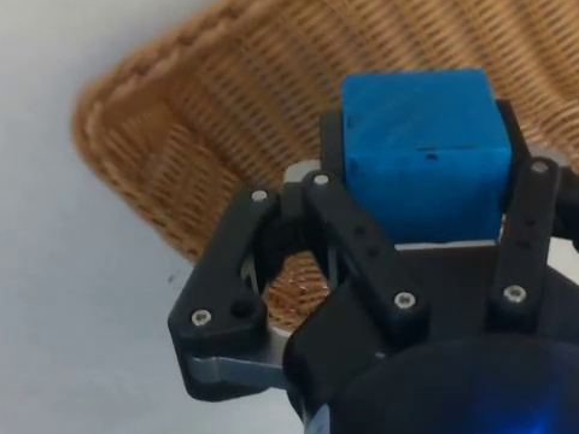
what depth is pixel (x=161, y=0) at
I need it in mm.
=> 365
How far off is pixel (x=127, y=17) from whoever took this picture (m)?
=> 0.371
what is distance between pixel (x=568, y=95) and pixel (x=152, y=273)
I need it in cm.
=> 27.6
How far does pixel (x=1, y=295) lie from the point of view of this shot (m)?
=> 0.500
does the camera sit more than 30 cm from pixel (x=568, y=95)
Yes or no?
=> Yes.
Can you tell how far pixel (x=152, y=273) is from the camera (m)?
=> 0.485
